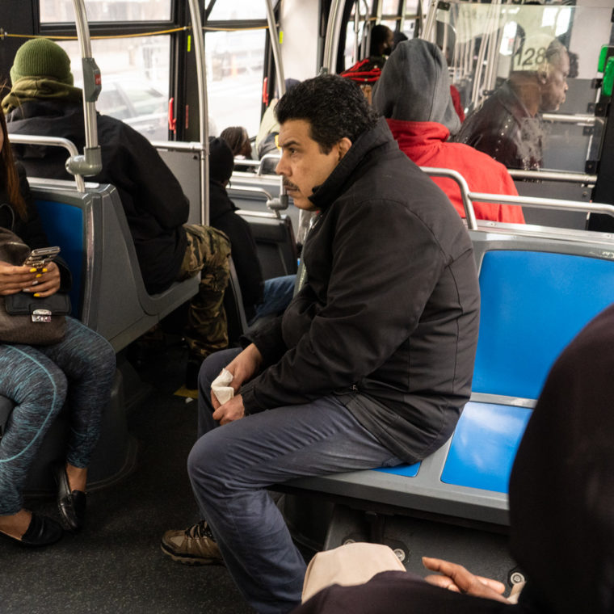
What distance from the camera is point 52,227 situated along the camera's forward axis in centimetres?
263

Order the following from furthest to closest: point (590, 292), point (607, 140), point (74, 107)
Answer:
point (607, 140), point (74, 107), point (590, 292)

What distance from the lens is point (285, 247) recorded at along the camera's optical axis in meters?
4.09

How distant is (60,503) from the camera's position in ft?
7.84

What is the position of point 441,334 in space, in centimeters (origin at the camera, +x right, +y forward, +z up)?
(33, 178, -7)

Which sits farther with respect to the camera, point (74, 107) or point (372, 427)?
point (74, 107)

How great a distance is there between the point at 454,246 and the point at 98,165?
4.42 ft

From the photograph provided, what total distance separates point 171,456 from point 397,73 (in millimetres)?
1744

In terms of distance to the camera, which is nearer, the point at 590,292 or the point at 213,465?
the point at 213,465

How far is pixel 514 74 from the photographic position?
4.66 m

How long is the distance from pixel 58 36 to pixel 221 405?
3.77 meters

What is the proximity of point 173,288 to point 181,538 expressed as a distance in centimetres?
122

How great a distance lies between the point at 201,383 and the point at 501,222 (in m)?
1.21

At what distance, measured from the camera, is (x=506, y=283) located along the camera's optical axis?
7.34ft

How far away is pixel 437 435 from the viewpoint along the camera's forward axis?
6.05ft

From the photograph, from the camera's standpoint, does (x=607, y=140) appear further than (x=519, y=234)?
Yes

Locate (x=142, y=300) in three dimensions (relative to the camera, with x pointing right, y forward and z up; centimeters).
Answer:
(-68, 295, 2)

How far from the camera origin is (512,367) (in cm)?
229

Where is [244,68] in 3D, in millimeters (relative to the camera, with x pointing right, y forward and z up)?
(-701, 8016, 2674)

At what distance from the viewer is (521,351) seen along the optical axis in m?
2.26

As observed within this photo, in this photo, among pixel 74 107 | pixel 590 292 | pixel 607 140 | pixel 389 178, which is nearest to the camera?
pixel 389 178

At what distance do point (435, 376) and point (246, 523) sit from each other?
1.99 feet

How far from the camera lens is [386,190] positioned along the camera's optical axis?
1738mm
